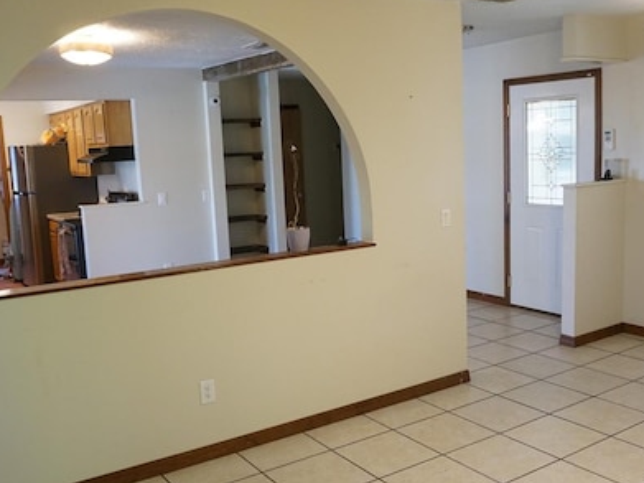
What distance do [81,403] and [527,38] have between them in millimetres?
4549

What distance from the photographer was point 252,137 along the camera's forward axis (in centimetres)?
731

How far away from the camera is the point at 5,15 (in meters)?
2.90

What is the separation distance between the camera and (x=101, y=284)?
10.4 feet

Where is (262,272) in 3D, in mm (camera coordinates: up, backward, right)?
(-163, -3596, -307)

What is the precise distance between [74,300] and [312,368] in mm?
1336

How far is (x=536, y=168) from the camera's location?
5879 mm

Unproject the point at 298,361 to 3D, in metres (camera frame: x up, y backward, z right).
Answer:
(-0.66, -3.76, -0.12)

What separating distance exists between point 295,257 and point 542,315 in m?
3.11

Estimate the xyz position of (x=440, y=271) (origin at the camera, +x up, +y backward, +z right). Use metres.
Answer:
(-0.19, -4.30, 0.74)

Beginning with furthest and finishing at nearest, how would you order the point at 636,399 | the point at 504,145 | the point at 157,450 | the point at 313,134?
the point at 313,134 → the point at 504,145 → the point at 636,399 → the point at 157,450

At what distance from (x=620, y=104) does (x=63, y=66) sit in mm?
4584

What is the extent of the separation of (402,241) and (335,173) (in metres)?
4.26

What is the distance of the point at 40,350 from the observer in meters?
3.05

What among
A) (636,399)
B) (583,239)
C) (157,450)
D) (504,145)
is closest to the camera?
(157,450)

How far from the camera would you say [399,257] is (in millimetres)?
4106

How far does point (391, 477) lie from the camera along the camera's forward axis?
10.6ft

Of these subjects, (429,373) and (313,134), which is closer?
(429,373)

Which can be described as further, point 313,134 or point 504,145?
point 313,134

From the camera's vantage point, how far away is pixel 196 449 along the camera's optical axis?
3.47 meters

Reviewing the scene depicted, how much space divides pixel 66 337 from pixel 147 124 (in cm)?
385

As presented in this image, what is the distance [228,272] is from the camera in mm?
3483

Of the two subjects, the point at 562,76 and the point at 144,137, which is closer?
the point at 562,76
